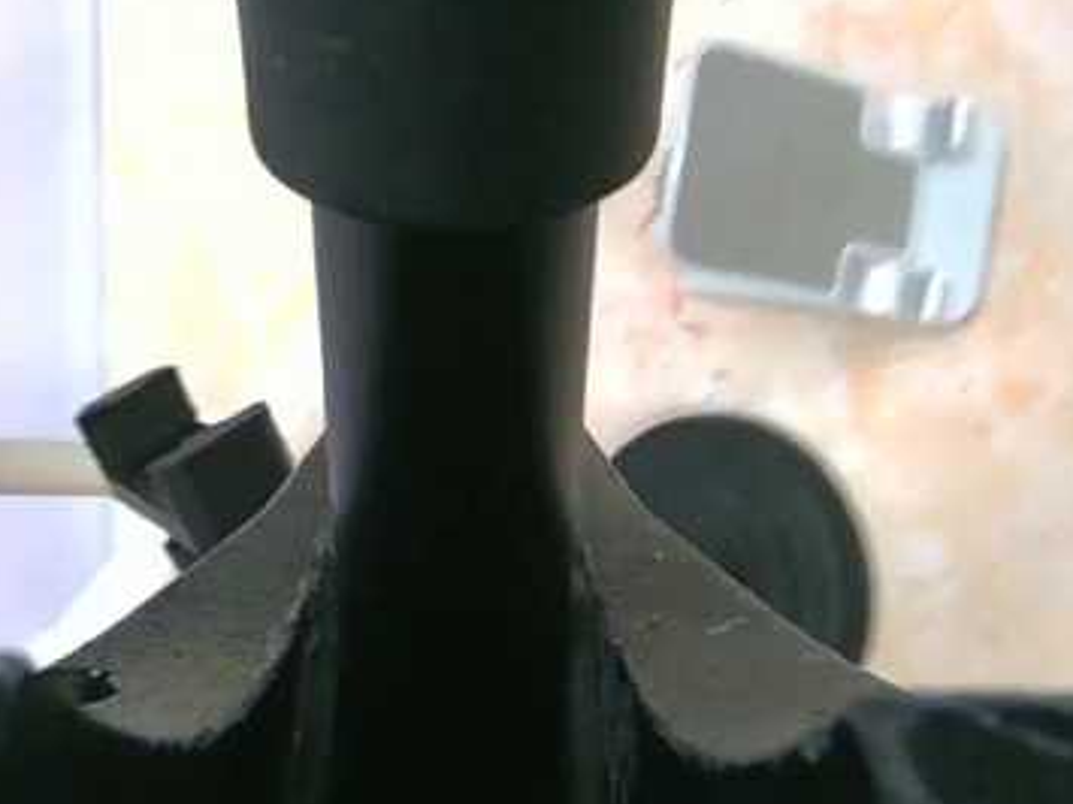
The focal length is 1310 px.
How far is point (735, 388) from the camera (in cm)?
44.2
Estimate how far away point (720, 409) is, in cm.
44.4
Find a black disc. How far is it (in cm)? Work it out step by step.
Location: (723, 476)
Edges: (657, 425), (871, 593)
Size in pixels = sqrt((871 - 657)**2 + (593 - 425)**2) = 272 px
Physical size ~ 8.8 cm
Depth = focal length * physical size / size in pixels = 1310 * 8.8 / 272 = 42.4 cm
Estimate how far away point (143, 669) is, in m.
0.076
